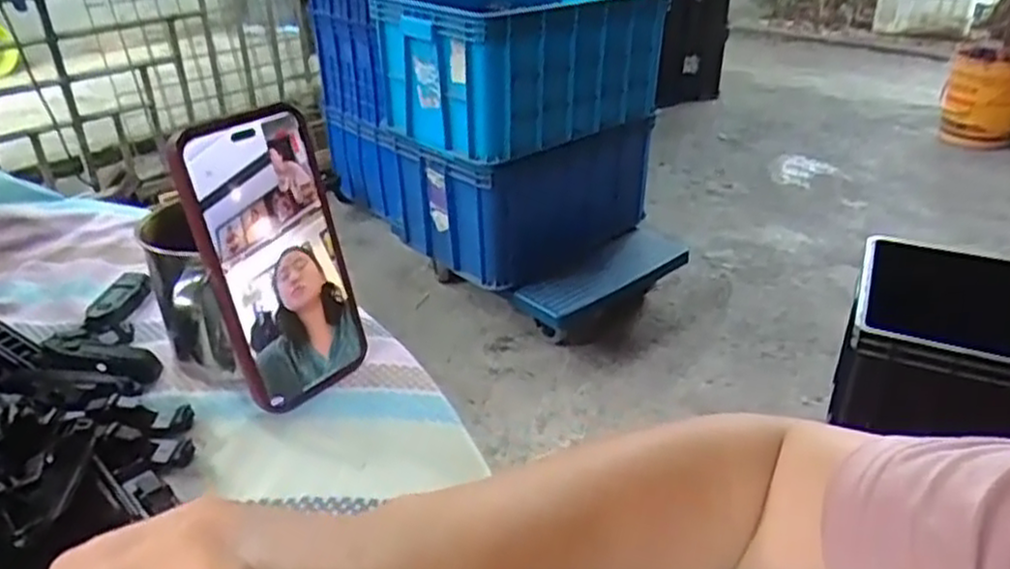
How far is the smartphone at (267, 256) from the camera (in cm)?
40.8
